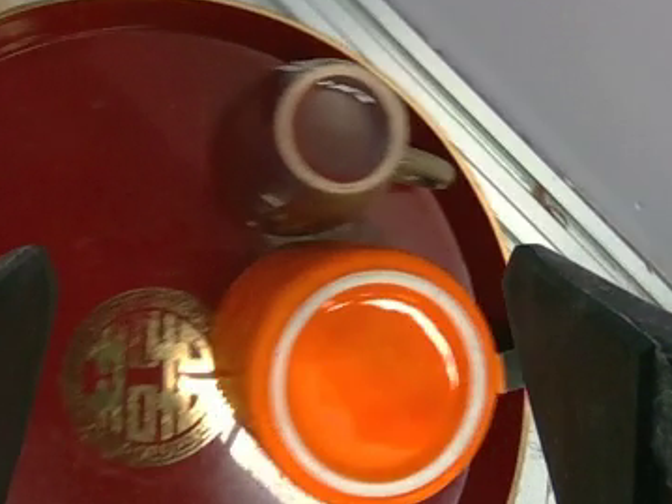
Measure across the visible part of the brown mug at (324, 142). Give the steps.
Actual span: about 5.5 cm
Edge pixels: (295, 63), (353, 219)
Span in pixels = sqrt((353 - 295)^2 + (219 - 63)^2) = 166 px
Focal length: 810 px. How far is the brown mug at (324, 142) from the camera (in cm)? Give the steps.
Distance = focal length * actual span / span in pixels = 810 * 5.5 / 166 = 26.8 cm
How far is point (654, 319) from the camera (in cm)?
10.4
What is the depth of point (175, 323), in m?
0.327
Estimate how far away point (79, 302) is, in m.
0.322
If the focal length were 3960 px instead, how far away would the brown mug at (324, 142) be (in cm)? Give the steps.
Distance = focal length * actual span / span in pixels = 3960 * 5.5 / 166 = 131.2 cm
